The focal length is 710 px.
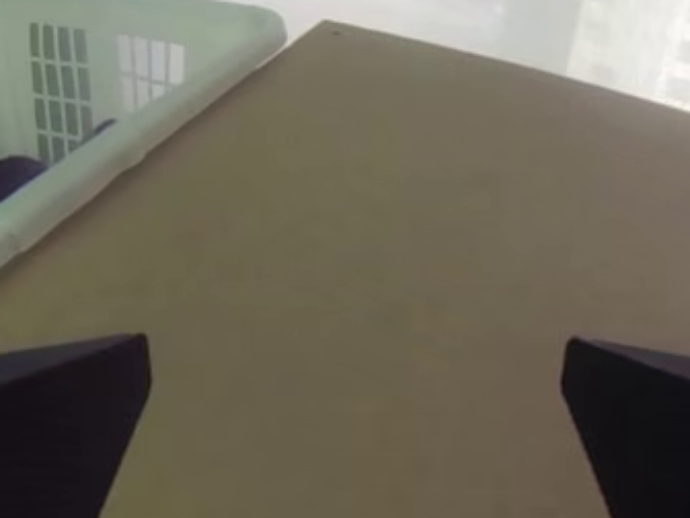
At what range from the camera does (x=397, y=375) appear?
0.28 m

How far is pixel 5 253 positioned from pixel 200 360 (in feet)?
0.36

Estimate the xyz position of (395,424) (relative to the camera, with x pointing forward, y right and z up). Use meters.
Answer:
(0.263, 0.019, -0.063)

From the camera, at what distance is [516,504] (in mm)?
237

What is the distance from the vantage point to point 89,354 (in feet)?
0.29

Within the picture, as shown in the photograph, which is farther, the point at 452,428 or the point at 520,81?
the point at 520,81

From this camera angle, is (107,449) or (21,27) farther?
(21,27)

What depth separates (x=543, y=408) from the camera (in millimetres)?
274

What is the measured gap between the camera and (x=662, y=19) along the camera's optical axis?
66.8 cm

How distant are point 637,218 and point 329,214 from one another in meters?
0.18

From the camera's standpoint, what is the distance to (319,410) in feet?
0.88

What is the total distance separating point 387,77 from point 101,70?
0.29m

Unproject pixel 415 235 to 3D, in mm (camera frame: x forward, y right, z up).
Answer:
(360, 36, 12)

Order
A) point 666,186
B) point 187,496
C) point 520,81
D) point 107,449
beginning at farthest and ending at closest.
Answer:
point 520,81 → point 666,186 → point 187,496 → point 107,449

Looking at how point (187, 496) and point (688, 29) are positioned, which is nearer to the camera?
point (187, 496)

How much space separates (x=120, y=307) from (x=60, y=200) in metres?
0.07

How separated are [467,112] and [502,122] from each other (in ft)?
0.09

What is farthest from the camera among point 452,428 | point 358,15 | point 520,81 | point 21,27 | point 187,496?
point 358,15

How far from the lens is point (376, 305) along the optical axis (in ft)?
1.03

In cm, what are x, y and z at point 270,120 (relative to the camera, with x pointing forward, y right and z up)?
(44.1, -4.8, 8.7)

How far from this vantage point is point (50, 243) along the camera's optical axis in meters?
0.32

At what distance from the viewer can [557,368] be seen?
11.49 inches

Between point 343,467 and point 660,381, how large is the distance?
0.18 m
